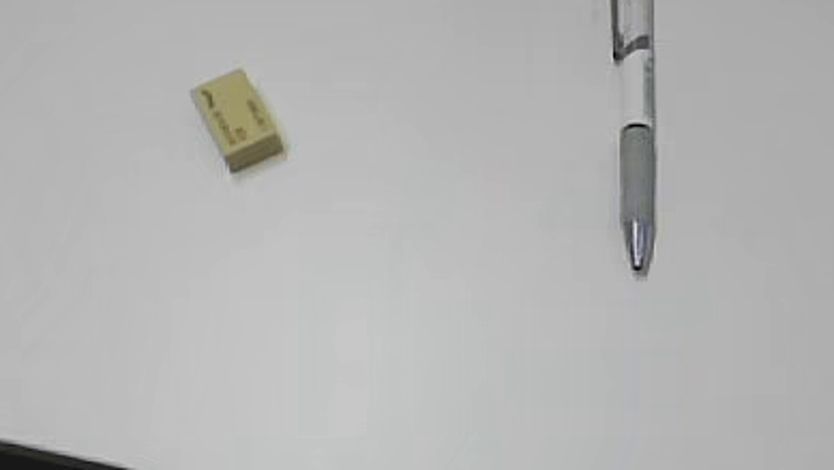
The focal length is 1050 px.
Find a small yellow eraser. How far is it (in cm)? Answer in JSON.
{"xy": [239, 121], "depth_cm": 37.7}
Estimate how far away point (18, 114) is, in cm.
39.4
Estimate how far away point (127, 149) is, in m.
0.387
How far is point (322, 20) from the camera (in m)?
0.406
